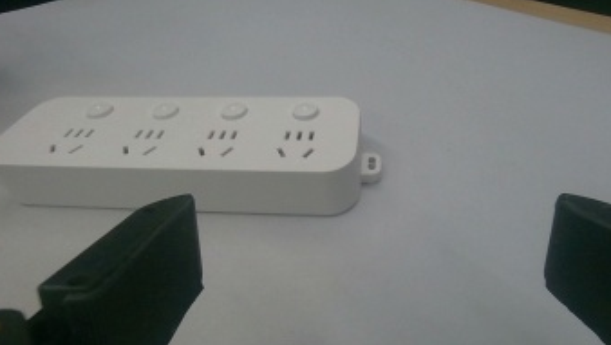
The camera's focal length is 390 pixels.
(1) Compute the norm of the vector from the power strip near (183, 156) to the spot at (592, 165). [inches] Just the number.
Solution: 9.0
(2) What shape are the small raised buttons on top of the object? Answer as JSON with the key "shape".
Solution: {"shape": "round"}
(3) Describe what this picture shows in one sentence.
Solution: A white power strip with four sets of sockets lies on a pale surface, with two dark gripper fingers in the foreground.
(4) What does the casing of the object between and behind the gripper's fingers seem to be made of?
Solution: It seems to be made of hard plastic.
(5) For this photo, is the power strip near (183, 156) or the spot at (420, 114) closer to the camera?
Solution: power strip near (183, 156)
